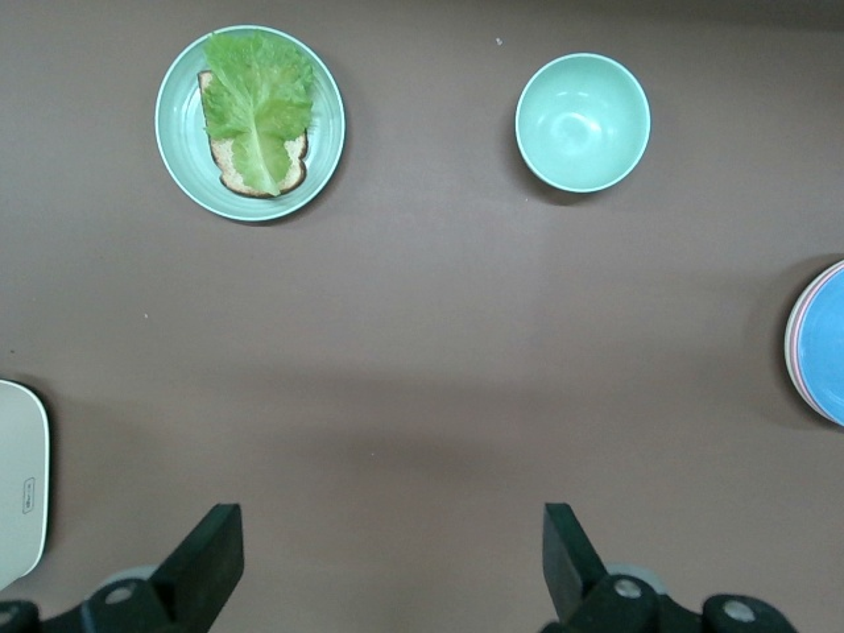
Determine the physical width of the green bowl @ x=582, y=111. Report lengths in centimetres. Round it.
13 cm.

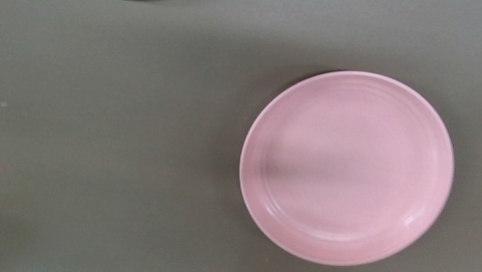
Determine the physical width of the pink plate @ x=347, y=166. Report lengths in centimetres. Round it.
20 cm.

